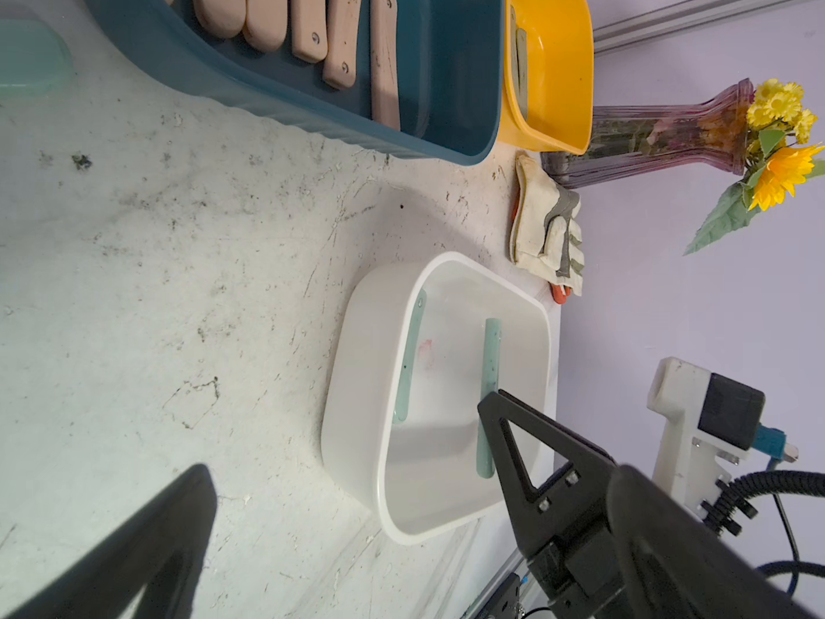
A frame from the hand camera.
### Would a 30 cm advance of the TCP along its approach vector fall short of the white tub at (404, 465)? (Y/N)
N.

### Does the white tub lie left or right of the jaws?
Left.

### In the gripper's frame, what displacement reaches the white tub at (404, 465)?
Left by 1.0 cm, down by 19.4 cm and forward by 15.5 cm.

